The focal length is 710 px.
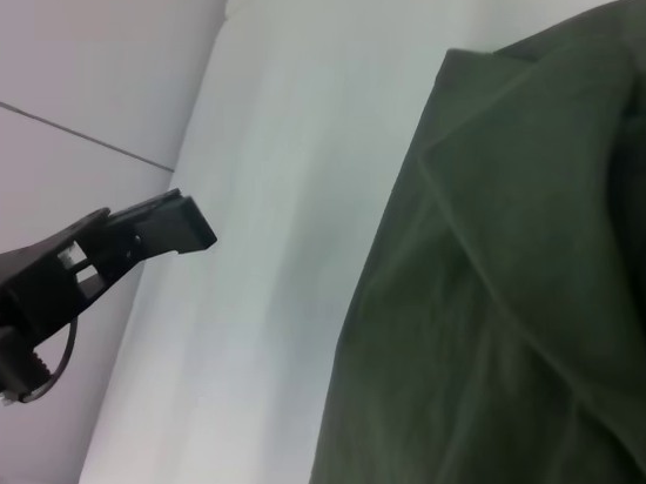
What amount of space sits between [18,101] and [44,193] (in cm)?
10.7

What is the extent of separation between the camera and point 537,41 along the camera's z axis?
1.092ft

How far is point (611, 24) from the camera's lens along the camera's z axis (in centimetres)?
29.3

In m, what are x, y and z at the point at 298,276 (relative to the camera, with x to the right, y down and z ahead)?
(-0.016, 0.023, 0.481)

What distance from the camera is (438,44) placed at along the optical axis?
0.42 m

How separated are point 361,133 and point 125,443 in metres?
0.42

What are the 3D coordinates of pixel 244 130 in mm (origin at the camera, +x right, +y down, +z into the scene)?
(-75, -107, 693)

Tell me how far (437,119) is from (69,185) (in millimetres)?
598

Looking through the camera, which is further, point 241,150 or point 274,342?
point 241,150

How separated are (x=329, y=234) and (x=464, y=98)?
13.6cm

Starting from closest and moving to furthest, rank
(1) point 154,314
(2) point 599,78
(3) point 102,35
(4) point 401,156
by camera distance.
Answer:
(2) point 599,78 < (4) point 401,156 < (1) point 154,314 < (3) point 102,35

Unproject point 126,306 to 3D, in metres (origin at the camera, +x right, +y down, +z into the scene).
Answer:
(-0.241, 0.079, 0.882)

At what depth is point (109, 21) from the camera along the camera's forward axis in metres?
0.88

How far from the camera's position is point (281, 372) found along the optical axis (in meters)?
0.46

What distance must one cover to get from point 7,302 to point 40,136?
21.66 inches

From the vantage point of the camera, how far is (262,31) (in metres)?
0.74

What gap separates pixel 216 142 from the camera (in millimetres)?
763

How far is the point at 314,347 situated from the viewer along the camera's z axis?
0.43m

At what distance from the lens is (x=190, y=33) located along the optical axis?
92.4cm

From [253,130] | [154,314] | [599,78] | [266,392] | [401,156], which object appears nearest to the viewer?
[599,78]

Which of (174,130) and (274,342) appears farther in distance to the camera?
(174,130)

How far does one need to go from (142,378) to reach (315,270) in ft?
1.11

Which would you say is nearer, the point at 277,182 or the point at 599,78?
the point at 599,78
